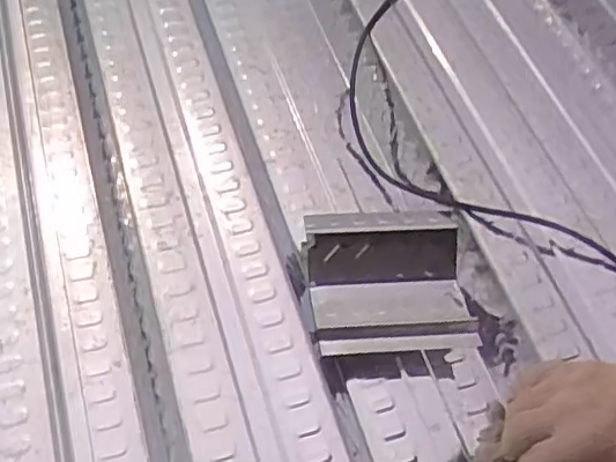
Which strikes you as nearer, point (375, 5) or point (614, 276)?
point (614, 276)

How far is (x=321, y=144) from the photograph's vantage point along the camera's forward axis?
30.88 inches

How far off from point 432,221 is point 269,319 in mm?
208

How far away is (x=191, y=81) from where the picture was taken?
722 millimetres

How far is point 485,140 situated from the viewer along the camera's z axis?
2.501 feet

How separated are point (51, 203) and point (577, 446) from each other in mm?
544

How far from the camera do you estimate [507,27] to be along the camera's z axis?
2.993 ft

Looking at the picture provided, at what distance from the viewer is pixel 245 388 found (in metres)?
0.587

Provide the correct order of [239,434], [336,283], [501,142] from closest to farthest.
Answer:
[239,434] < [336,283] < [501,142]

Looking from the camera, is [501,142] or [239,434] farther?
[501,142]

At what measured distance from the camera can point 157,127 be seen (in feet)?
2.308

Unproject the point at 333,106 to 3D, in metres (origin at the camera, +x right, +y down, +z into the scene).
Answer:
(0.031, -0.151, 0.829)

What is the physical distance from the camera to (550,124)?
0.841 metres

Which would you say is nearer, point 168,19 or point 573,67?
point 168,19

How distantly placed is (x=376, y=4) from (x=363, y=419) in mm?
482

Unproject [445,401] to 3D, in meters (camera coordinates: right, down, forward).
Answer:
(0.132, 0.163, 0.657)

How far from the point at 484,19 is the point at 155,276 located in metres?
0.559

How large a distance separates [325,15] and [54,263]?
441 mm

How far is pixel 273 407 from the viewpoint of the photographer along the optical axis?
0.581 metres

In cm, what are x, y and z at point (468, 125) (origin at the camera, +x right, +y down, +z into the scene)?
(18.0, -11.9, 77.2)

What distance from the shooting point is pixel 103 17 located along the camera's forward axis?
0.764 meters

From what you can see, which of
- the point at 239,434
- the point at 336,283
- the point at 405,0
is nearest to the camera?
the point at 239,434

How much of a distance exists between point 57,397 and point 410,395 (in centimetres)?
32.8
